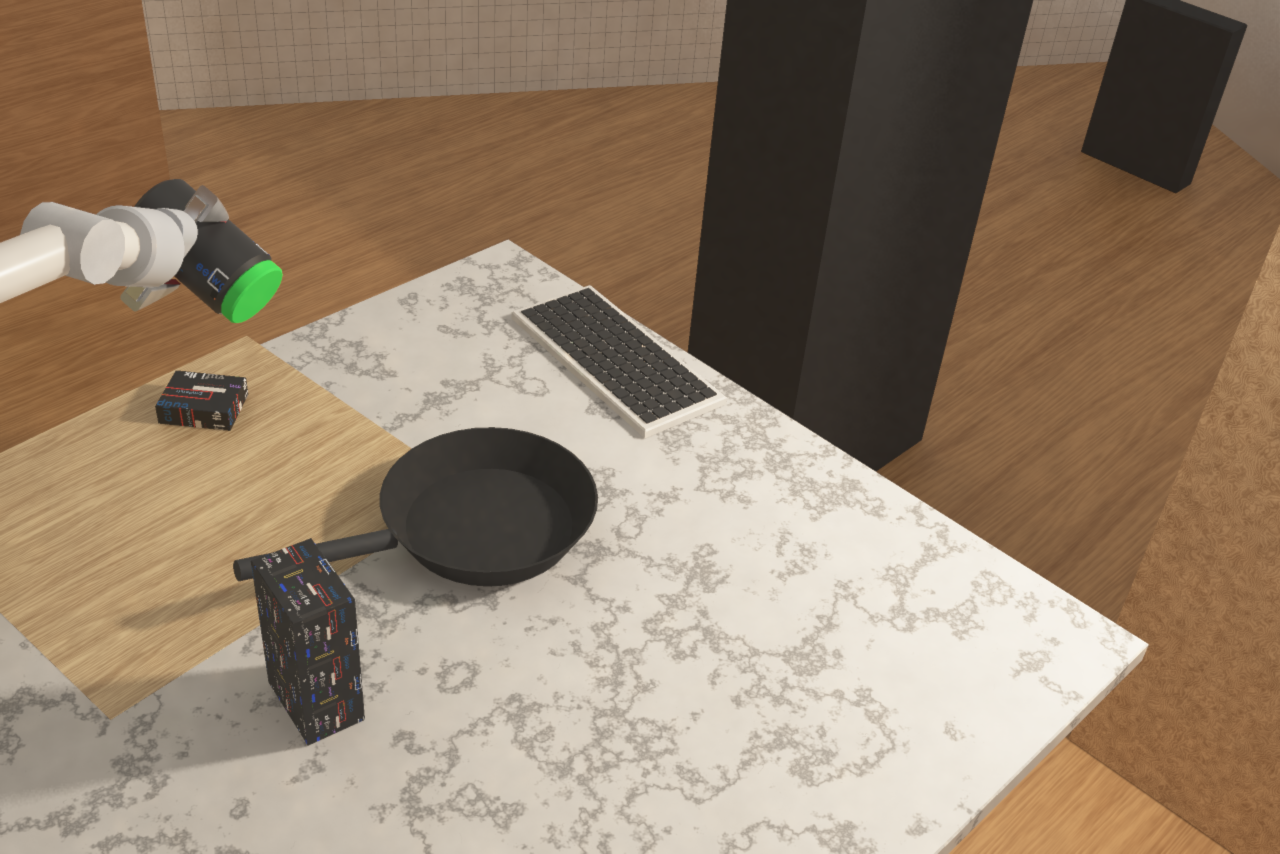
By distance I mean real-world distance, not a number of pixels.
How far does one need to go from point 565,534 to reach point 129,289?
1.724 ft

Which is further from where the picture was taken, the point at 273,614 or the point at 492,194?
the point at 492,194

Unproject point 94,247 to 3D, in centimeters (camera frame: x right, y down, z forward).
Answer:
(-45.8, -15.1, 116.7)

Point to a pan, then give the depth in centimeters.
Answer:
[478, 507], 158.0 centimeters

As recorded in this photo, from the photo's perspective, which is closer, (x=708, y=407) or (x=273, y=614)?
(x=273, y=614)

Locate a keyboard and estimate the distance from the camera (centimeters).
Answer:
(619,360), 179.8 centimeters

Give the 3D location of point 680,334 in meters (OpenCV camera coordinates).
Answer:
(0.096, -0.220, 3.306)

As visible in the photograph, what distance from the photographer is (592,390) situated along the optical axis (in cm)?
176.6

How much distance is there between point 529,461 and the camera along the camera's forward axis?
1.627 m

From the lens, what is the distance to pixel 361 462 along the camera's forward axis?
64.26 inches

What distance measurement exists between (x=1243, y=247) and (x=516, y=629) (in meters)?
3.052

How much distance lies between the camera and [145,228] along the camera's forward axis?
4.098ft

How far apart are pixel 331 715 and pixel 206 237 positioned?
0.484 meters

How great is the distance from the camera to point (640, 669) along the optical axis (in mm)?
1414

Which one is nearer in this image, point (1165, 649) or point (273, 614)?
point (273, 614)

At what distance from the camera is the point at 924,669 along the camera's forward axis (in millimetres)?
1441

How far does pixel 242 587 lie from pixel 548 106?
116.57 inches

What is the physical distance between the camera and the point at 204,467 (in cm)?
160.6

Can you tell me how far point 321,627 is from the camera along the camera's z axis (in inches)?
48.44
